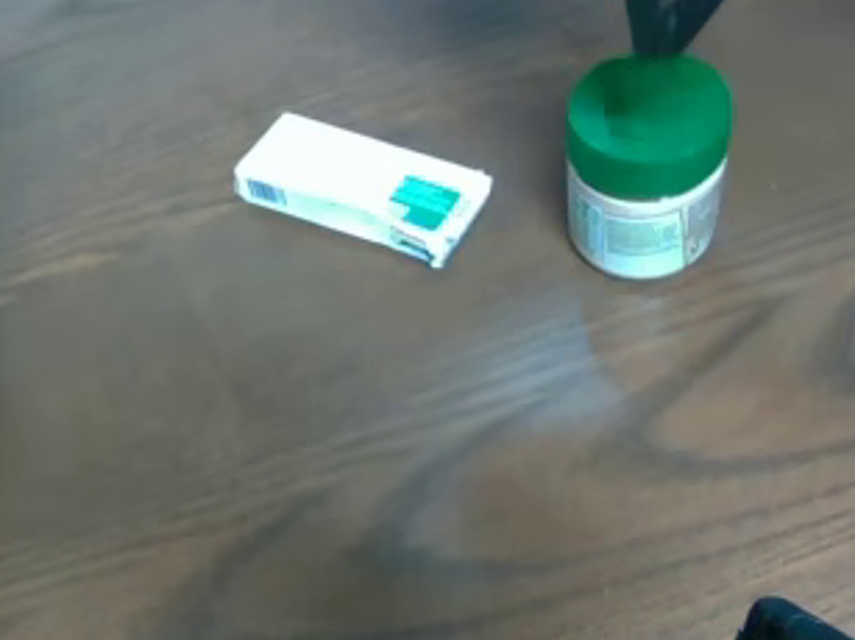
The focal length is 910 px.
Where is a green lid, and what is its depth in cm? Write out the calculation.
Position in the image: (650, 107)
Opposite edges: (569, 128), (731, 128)
Size in pixels = 731 - 569 = 162 px
Physical size ≈ 6.2 cm
Depth = focal length * physical size / size in pixels = 910 * 6.2 / 162 = 34.8 cm
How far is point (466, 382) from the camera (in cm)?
41.0
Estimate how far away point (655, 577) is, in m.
0.349
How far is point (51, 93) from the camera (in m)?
0.585
